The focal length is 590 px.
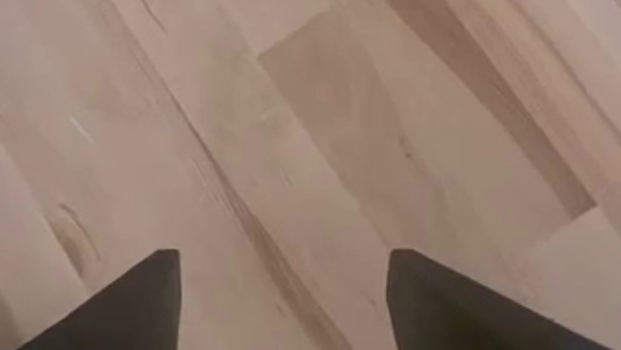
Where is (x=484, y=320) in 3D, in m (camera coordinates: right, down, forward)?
(0.022, 0.019, 0.079)

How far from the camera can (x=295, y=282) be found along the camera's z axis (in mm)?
289

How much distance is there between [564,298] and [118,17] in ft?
0.854

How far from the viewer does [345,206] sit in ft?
0.957

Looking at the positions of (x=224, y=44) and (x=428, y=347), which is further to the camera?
(x=224, y=44)

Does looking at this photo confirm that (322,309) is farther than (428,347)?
Yes

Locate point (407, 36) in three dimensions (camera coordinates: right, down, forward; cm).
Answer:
(4.7, -6.8, 29.7)

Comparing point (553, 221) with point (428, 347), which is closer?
point (428, 347)

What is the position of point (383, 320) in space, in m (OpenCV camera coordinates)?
(0.034, 0.069, 0.287)

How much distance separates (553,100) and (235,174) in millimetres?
157

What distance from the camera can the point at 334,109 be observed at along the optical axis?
0.295 metres

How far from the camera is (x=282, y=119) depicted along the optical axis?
295mm

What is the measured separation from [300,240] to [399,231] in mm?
48

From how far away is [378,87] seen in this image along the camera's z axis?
0.970 feet

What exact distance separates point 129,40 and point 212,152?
0.247ft

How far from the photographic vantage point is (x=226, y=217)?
292 mm

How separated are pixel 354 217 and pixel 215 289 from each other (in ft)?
0.254

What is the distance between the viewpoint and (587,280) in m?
0.288

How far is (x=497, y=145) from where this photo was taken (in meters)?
0.293

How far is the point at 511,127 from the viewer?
11.55 inches

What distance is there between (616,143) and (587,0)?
0.229 feet
